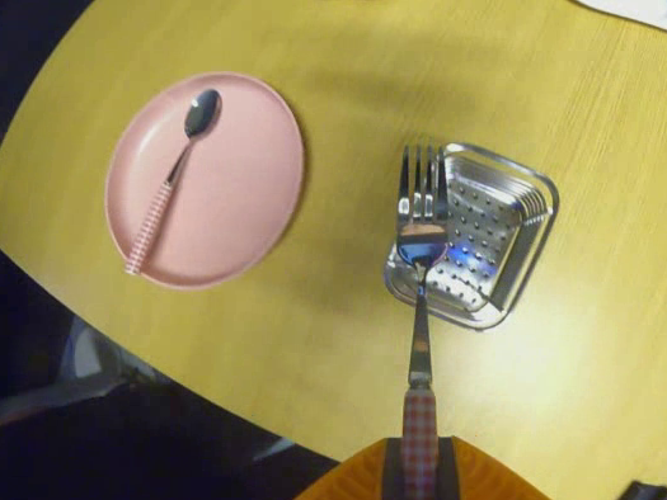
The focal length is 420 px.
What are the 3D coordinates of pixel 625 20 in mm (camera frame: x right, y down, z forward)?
(267, -278, 278)

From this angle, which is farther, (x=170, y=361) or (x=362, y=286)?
(x=170, y=361)

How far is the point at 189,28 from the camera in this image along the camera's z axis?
1.335ft

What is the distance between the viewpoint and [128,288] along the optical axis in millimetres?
389

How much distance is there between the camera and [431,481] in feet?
0.339

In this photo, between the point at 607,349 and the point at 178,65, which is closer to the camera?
the point at 607,349

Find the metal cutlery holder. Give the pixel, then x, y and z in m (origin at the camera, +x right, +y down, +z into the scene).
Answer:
(491,232), at (0.113, -0.016, 0.287)

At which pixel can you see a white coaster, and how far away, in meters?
[649, 0], 0.259 meters

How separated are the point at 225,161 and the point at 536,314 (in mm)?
303

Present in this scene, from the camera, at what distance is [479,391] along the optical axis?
0.960ft

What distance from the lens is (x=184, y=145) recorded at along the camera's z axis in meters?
0.377

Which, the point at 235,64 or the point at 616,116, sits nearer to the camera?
the point at 616,116

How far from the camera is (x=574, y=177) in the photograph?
0.941 feet

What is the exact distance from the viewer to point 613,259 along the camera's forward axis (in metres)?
0.273

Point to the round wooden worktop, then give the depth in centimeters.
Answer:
[642, 226], 26.7 centimeters

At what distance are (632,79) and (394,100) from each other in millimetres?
221

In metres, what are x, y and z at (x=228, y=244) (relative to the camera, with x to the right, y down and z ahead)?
(-0.092, -0.007, 0.356)

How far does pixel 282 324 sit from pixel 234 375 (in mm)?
74

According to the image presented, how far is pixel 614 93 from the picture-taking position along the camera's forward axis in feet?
0.920

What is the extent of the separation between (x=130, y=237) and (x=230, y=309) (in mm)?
137

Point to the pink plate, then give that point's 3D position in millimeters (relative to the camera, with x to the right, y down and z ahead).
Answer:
[235, 201], at (-87, -49, 358)
